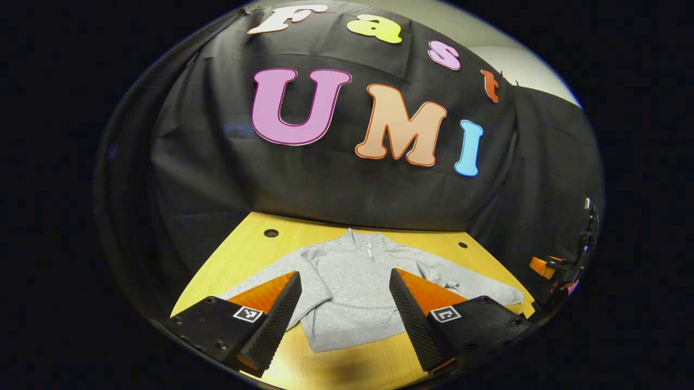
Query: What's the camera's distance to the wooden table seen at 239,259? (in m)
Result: Its depth is about 0.403 meters.
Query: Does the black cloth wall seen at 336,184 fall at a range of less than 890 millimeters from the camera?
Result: Yes
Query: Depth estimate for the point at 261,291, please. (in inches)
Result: The point at 261,291 sits about 3.7 inches away.
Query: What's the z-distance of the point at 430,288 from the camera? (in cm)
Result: About 9.8 centimeters.
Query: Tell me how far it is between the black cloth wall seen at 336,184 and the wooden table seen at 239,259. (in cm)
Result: About 42.7 centimeters.
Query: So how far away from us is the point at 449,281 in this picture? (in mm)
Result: That's 386 millimeters.
